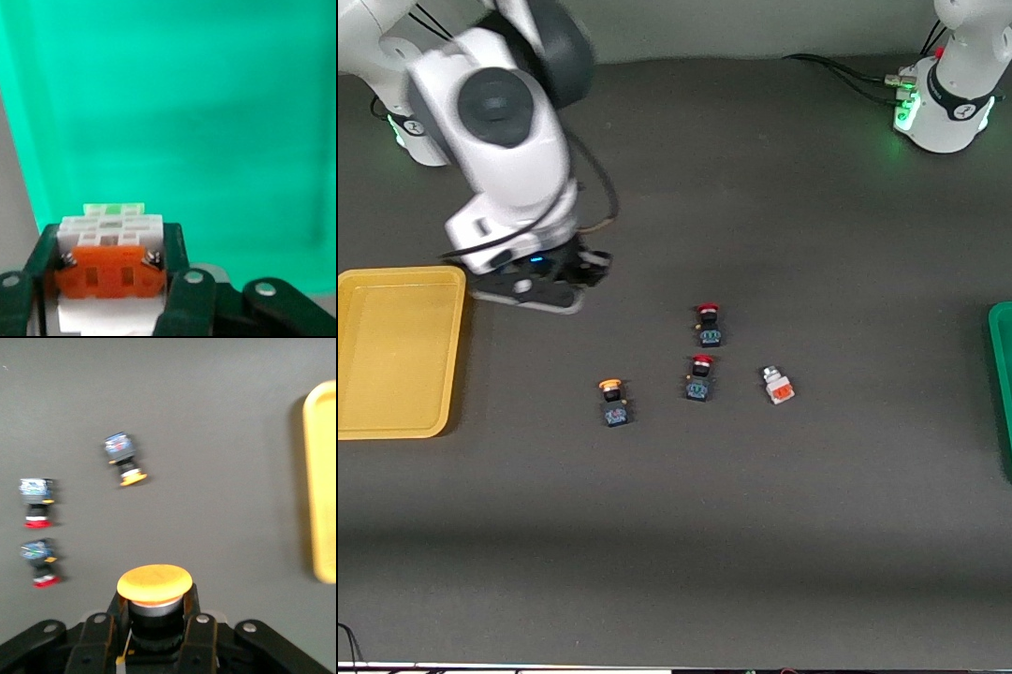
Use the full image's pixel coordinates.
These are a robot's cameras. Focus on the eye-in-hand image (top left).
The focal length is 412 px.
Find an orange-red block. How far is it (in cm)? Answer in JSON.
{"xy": [110, 266], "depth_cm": 12.5}
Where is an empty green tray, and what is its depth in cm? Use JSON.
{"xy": [201, 63], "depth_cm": 29.7}
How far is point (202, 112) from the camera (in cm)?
31.3
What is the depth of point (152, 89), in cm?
30.7
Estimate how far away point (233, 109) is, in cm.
31.0
